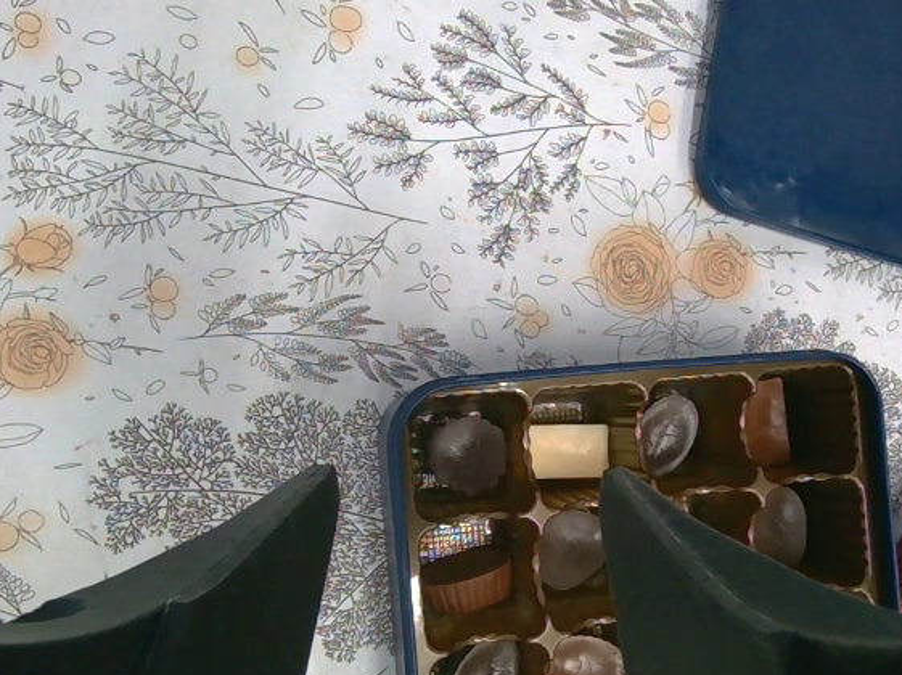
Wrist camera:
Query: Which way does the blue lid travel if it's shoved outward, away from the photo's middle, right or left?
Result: Right
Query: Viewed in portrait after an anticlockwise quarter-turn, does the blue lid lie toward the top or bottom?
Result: Top
